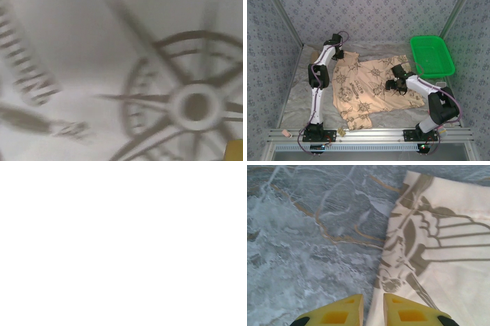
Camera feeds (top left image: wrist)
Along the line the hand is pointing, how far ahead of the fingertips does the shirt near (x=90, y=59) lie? 5 cm
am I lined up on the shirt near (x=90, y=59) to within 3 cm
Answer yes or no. yes
